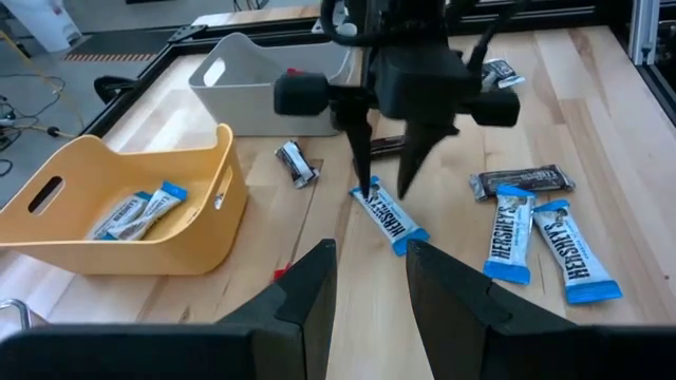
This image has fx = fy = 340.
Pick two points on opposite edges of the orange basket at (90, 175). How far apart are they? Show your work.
Physical span ≈ 21.2 cm
Opposite edges: (13, 199), (245, 199)
Span in the image = 245 - 13 = 232 px
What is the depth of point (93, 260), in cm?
29.6
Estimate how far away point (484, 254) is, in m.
0.29
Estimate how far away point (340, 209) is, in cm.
34.6
